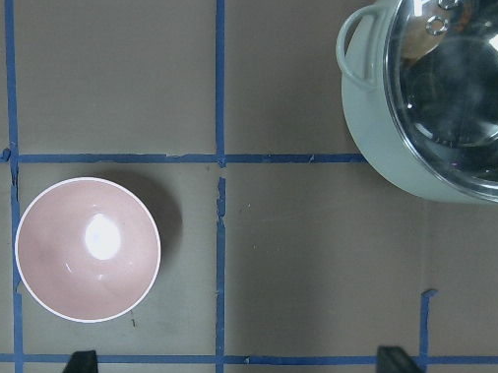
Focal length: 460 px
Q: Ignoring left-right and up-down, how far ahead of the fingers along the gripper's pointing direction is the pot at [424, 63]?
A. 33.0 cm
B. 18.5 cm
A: A
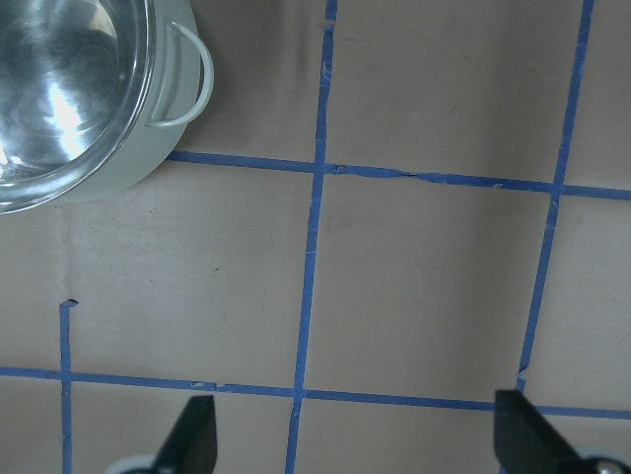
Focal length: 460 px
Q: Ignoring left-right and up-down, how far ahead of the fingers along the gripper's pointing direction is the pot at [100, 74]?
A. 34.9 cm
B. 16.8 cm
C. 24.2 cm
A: C
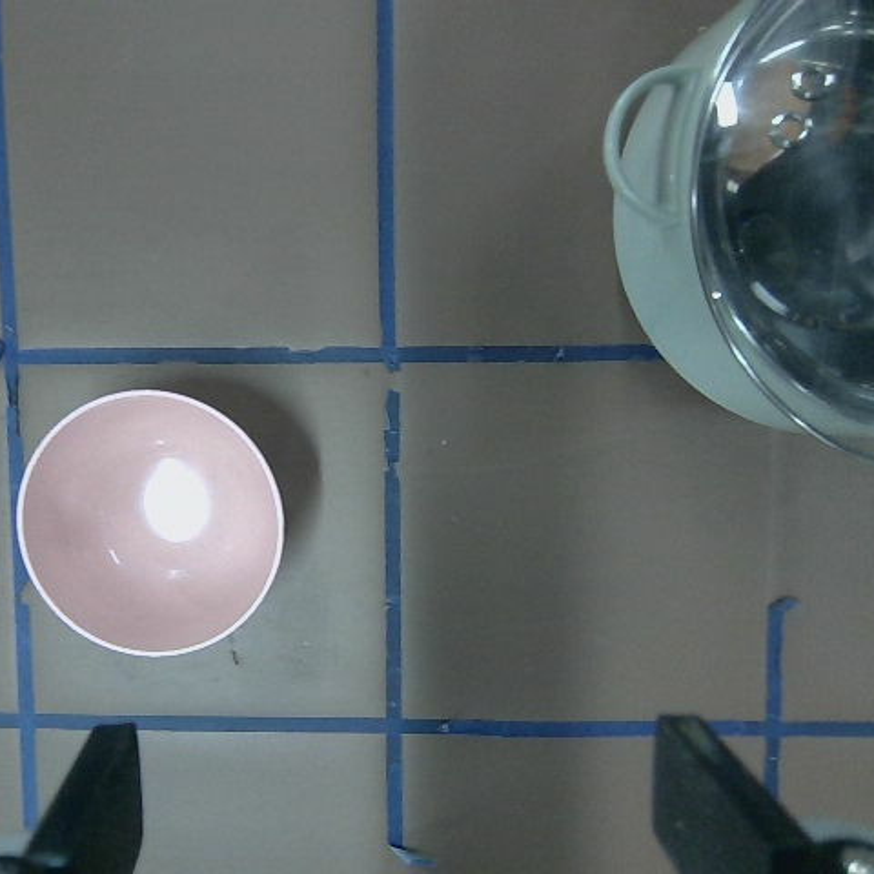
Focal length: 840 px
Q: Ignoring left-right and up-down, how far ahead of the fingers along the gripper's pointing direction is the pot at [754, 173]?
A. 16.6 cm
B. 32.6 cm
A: B
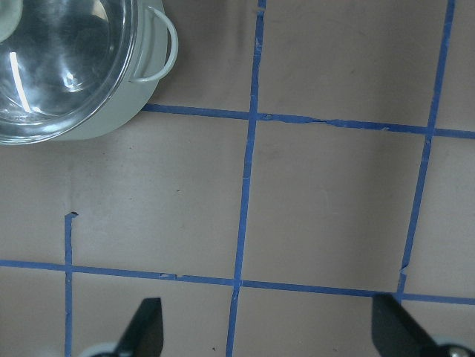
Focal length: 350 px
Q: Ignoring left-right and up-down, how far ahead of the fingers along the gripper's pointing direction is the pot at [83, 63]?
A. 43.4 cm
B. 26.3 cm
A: B
